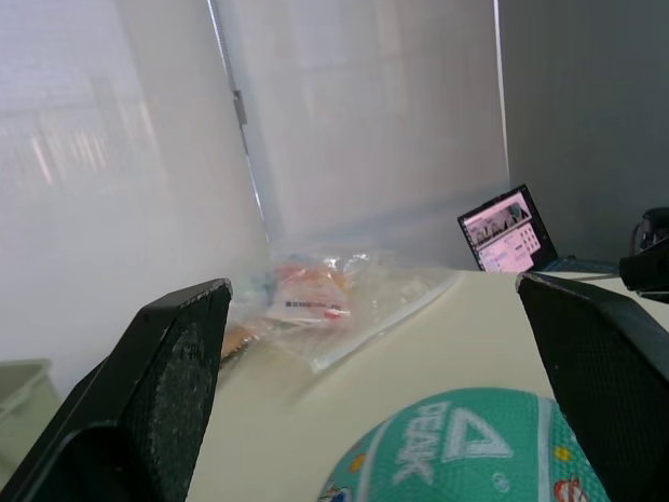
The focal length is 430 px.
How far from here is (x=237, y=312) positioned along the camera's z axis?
1.948 ft

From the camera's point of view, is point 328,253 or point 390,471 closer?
point 390,471

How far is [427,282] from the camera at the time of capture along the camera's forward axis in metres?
0.62

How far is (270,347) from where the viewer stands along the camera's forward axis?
547mm

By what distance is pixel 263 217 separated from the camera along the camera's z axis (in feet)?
3.27

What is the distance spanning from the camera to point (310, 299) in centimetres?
60.5

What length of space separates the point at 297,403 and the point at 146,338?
39.1cm

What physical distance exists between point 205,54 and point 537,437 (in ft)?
2.94

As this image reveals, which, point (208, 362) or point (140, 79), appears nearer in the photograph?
point (208, 362)

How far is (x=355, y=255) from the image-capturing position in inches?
28.26

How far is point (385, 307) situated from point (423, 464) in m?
0.42

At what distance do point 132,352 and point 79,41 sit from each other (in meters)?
0.76

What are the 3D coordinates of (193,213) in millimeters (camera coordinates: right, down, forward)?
(-272, -73, 811)

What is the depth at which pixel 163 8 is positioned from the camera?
762 millimetres

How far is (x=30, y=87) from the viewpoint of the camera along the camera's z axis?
1.924ft

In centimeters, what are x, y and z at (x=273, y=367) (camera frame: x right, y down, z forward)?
(-7.3, 13.8, 50.1)

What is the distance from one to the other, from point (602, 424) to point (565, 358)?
0.01 meters

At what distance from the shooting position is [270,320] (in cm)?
57.0

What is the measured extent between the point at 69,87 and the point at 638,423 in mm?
770

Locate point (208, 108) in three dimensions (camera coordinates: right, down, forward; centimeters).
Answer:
(-25.6, -28.9, 85.0)

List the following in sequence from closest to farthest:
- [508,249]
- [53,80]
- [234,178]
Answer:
[53,80], [234,178], [508,249]

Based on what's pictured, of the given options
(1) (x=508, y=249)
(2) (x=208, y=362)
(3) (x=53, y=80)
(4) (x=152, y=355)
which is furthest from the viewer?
(1) (x=508, y=249)
